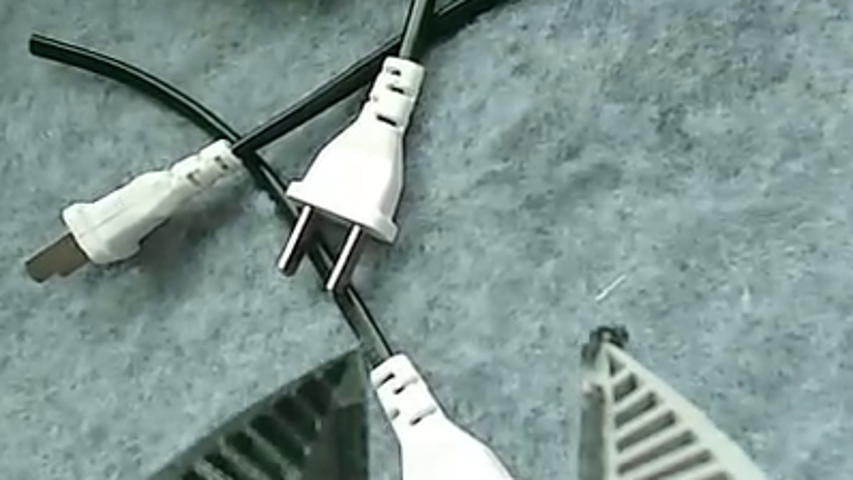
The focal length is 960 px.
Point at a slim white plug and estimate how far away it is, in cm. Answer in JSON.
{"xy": [350, 185], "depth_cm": 20.2}
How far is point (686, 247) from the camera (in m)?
0.187
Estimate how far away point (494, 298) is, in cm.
19.7
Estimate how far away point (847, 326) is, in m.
0.175
